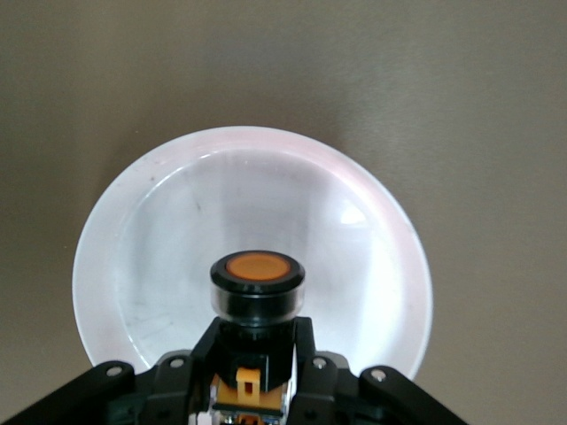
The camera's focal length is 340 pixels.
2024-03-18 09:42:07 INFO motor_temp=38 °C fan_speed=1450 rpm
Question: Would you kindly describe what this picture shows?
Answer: A black gripper with an orange-topped cylindrical part between its arms is seen above a round, whitish dish on a plain grey-brown surface.

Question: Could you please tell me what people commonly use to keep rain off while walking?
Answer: An umbrella.

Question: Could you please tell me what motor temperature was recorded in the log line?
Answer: The recorded motor temperature was 38 °C.

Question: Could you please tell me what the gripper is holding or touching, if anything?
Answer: The gripper appears to be holding a black and clear cylindrical object with an orange top.

Question: Judge whether the orange switch at (258, 275) lies more than 5.3 centimetres away from the camera. Reply YES or NO.
Answer: YES

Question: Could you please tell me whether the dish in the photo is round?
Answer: Yes, the dish is round.

